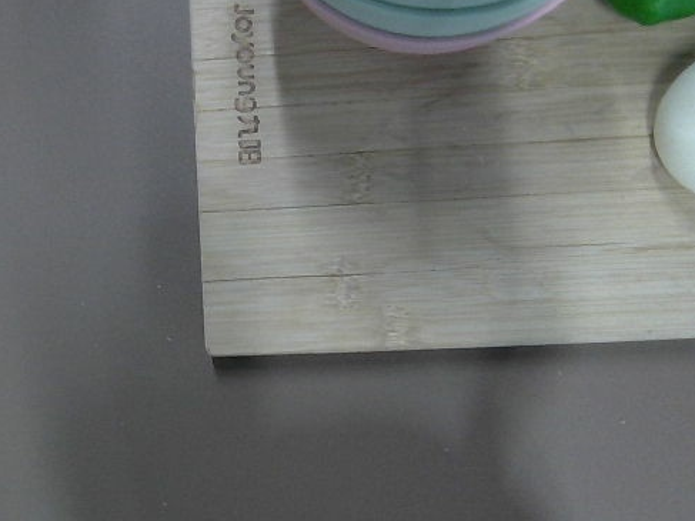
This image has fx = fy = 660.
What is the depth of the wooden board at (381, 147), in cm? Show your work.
Real size: about 19.5 cm
Endpoints: (197, 147), (652, 147)
Apparent size = 652 - 197 = 455 px
Depth = focal length * real size / apparent size = 660 * 19.5 / 455 = 28.3 cm
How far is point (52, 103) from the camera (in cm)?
31.2
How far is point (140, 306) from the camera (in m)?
0.309
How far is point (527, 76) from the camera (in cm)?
28.4
